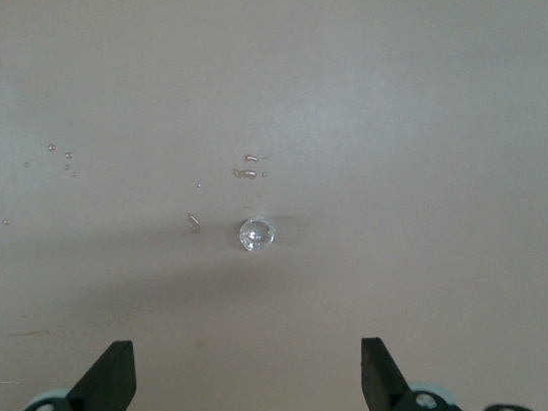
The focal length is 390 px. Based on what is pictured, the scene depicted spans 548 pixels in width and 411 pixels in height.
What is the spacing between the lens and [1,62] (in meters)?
0.60

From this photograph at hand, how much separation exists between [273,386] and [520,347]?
43.5 cm

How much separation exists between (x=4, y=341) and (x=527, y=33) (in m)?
1.00

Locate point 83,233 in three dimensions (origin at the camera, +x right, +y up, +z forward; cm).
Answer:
(-31.3, -4.7, 63.3)

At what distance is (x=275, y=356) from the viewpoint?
2.164 feet

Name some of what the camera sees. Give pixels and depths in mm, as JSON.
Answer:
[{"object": "tumbler", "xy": [256, 234], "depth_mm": 637}]

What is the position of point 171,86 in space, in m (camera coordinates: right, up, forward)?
(-0.163, 0.189, 0.610)

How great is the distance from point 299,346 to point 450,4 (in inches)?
23.97

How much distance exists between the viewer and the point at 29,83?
60.6 centimetres

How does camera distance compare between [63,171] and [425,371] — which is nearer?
[63,171]

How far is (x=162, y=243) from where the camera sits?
2.088ft

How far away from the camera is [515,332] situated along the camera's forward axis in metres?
0.66

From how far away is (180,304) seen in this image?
648 millimetres

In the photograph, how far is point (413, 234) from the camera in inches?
25.24

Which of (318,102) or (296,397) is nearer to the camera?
(318,102)

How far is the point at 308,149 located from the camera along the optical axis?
62.4 centimetres

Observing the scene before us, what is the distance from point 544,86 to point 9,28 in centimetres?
85.5
